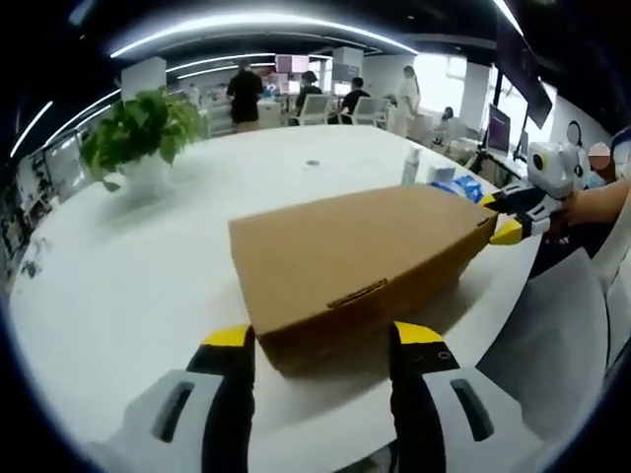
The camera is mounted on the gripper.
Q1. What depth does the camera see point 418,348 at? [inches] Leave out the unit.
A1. 3.1

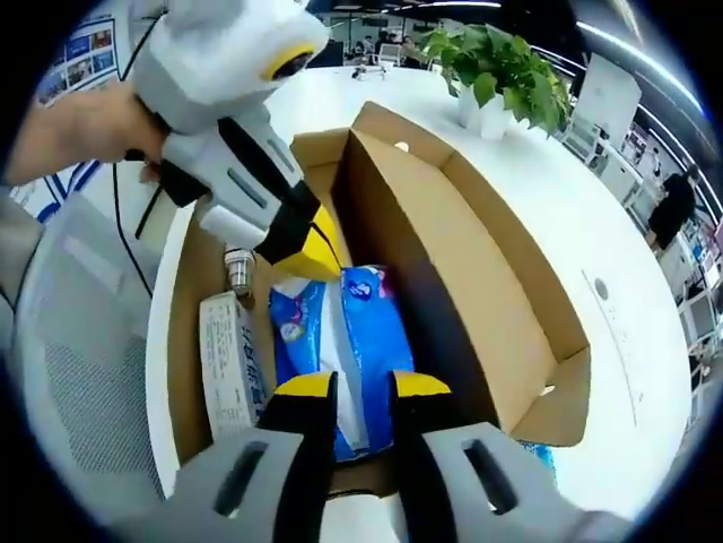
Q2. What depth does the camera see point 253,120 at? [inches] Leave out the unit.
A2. 4.2

